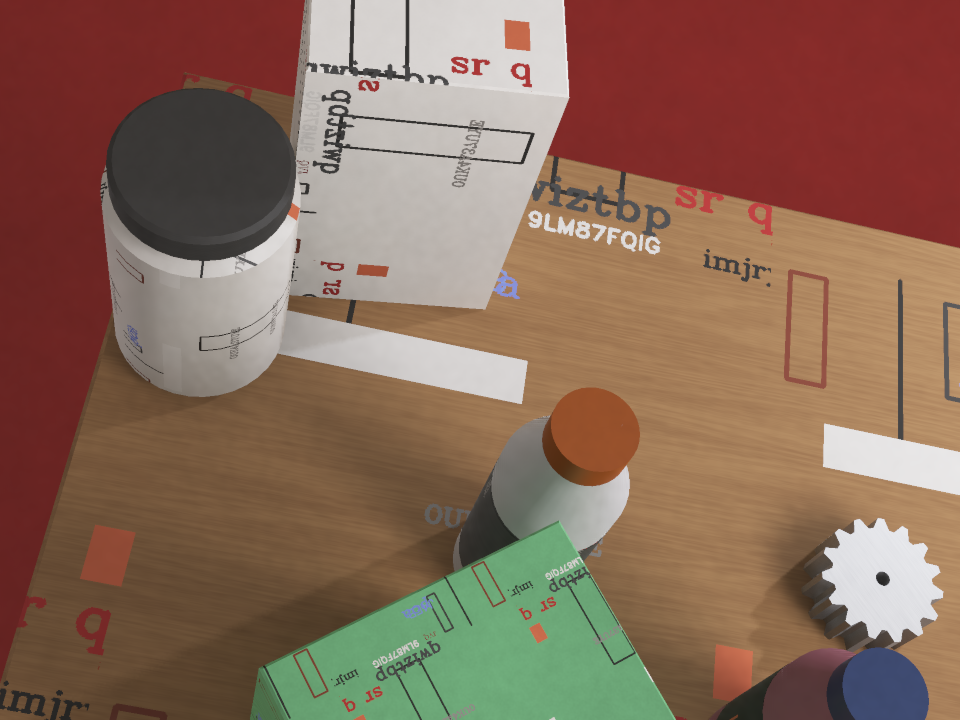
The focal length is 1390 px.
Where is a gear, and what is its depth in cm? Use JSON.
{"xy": [872, 586], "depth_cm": 57.9}
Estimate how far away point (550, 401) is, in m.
0.615
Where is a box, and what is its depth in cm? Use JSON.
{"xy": [420, 143], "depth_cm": 51.2}
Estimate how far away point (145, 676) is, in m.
0.531
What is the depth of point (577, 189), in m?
0.667
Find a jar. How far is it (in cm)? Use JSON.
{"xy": [200, 239], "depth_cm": 47.4}
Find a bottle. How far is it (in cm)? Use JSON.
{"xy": [556, 477], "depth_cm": 46.4}
